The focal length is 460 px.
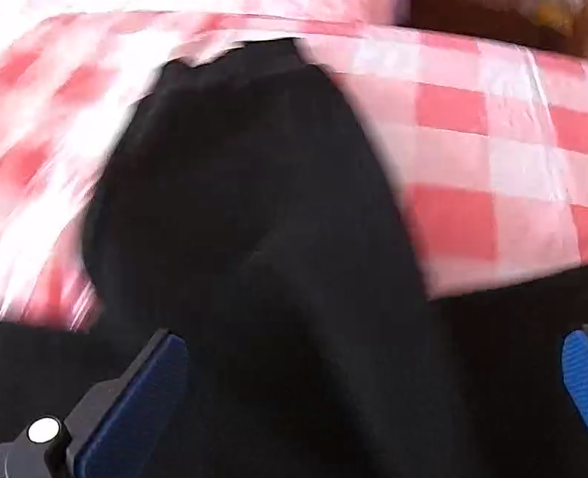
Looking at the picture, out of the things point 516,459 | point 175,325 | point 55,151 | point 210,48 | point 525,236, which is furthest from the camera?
point 210,48

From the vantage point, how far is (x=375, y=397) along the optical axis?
187 millimetres

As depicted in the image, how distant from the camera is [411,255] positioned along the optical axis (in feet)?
0.72

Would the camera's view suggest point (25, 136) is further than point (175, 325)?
Yes

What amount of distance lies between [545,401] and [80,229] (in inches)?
11.31

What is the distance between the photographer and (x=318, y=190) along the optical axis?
25.9cm

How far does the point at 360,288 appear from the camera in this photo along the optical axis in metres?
0.21

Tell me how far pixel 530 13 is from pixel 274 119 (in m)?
1.19

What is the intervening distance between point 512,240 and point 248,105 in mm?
198

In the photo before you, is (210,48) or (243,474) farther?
(210,48)

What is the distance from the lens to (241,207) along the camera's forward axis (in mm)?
266

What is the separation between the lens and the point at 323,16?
633 millimetres

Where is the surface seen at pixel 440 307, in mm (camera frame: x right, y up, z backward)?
(69, -33, -209)

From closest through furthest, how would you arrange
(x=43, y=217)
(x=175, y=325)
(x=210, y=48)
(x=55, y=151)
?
(x=175, y=325), (x=43, y=217), (x=55, y=151), (x=210, y=48)

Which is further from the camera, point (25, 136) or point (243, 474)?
point (25, 136)

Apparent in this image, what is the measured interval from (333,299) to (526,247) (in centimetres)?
13.0

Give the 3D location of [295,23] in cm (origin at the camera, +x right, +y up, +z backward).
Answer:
(-0.5, 20.7, -40.7)

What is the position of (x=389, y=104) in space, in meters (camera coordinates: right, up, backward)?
(0.071, 0.103, -0.331)

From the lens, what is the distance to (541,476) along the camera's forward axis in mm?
170

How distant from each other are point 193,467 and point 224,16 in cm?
40.5

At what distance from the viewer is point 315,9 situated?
0.65 meters

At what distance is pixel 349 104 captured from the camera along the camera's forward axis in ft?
0.98

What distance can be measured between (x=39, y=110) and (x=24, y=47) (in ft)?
0.39
